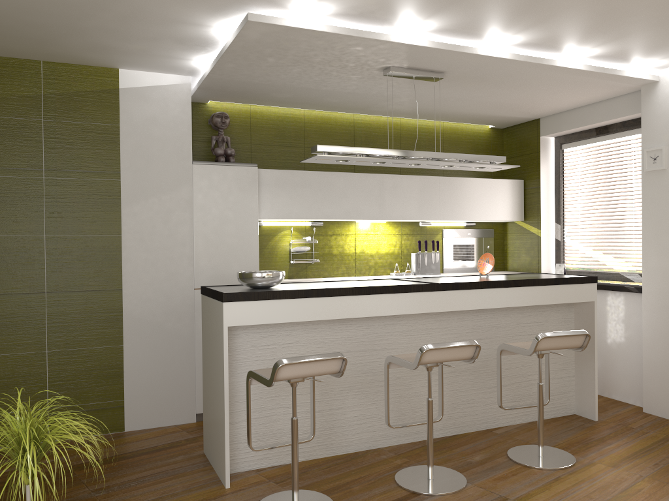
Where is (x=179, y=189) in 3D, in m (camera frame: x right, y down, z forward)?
(-1.21, -0.48, 4.55)

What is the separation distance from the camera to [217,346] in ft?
11.4

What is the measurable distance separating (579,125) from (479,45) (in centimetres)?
200

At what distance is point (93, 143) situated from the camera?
430 cm

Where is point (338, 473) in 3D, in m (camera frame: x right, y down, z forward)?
(0.02, 1.37, 3.56)

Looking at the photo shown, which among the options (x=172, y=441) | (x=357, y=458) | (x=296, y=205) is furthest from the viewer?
(x=296, y=205)

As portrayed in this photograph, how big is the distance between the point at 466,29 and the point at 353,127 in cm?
214

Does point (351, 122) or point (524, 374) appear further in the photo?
point (351, 122)

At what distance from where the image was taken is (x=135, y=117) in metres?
4.42

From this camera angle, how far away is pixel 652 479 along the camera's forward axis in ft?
11.2

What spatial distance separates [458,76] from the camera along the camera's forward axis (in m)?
4.38

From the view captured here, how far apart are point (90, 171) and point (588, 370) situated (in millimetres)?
4121

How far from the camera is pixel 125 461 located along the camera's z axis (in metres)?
3.79

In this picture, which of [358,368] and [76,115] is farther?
[76,115]

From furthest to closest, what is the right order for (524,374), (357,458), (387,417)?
(524,374), (357,458), (387,417)

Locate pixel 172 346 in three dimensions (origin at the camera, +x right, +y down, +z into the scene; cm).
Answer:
(-127, 75, 454)

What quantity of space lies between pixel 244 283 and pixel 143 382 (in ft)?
4.69

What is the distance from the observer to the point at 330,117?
5580mm

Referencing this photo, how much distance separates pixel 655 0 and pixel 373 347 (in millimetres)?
2670

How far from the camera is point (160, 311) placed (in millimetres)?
4500

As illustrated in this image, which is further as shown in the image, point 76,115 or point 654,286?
point 654,286

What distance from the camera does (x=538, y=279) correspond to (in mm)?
4280

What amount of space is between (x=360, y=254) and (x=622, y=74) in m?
2.71
